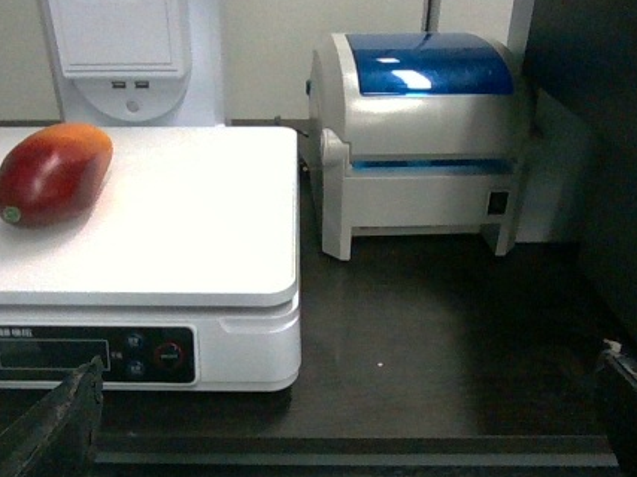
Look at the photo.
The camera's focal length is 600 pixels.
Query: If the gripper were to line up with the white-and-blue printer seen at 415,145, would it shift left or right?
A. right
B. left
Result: A
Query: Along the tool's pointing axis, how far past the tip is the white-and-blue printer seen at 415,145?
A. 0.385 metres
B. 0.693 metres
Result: A
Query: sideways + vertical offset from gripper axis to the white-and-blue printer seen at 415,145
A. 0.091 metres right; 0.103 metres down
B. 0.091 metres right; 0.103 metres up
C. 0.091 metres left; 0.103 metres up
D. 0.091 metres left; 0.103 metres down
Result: A
